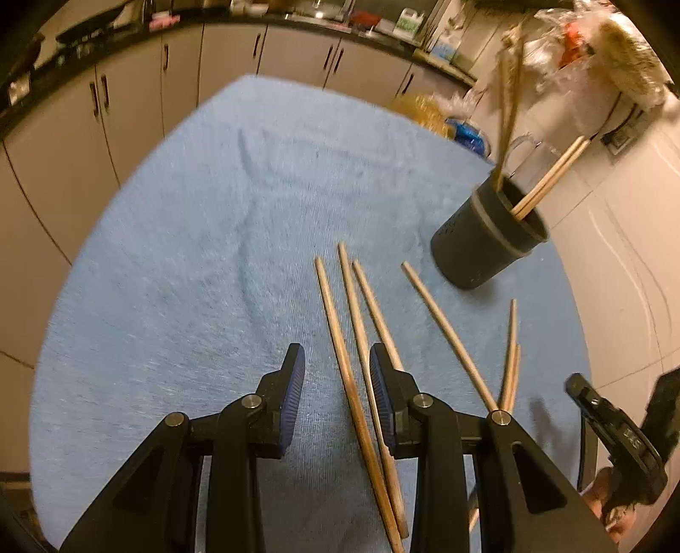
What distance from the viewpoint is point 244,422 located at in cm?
6.8

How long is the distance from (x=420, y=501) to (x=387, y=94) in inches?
58.42

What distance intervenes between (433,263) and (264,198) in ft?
0.576

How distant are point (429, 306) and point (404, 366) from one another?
0.062 metres

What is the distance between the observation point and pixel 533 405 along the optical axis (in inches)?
8.23

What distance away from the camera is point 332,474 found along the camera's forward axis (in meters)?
0.135

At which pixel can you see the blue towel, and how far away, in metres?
(191, 255), 0.175 metres

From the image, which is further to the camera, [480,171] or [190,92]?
[190,92]

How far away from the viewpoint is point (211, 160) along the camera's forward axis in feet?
0.745

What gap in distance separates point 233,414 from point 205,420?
0.040ft

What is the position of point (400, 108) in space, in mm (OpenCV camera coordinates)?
(178, -502, 613)

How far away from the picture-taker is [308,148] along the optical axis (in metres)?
0.282

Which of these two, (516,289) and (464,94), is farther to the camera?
(464,94)

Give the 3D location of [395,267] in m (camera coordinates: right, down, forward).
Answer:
(0.051, -0.014, 0.232)

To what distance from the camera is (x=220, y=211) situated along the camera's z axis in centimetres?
20.1

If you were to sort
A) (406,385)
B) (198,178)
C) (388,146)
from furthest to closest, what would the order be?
(388,146), (198,178), (406,385)

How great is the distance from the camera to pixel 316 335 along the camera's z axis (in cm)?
17.9

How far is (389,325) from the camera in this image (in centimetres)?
20.2

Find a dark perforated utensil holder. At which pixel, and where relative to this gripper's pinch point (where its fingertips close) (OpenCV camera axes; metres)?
(489, 238), offset (0.128, -0.073, 0.062)
